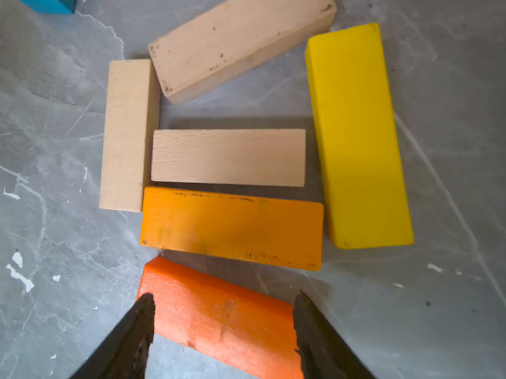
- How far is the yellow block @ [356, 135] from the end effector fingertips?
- Looks like 9.1 centimeters.
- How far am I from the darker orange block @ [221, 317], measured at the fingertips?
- About 1.7 centimeters from the darker orange block @ [221, 317].
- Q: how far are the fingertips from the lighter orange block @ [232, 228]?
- Looks like 3.3 centimeters.
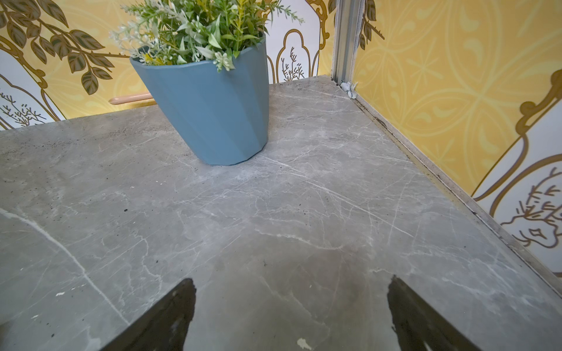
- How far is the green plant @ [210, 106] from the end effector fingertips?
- Looks like 17.4 centimeters.
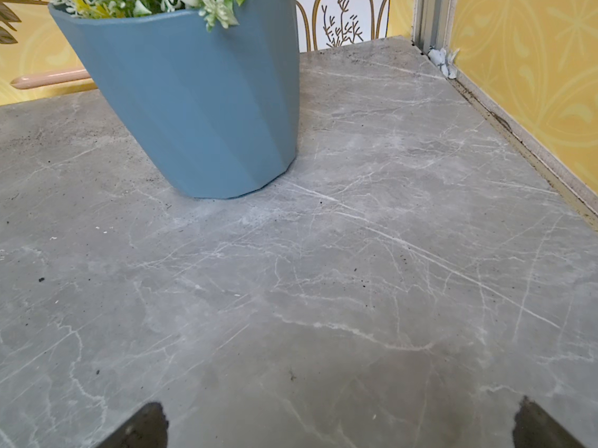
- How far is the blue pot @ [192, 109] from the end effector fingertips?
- Looks like 17.5 centimeters.
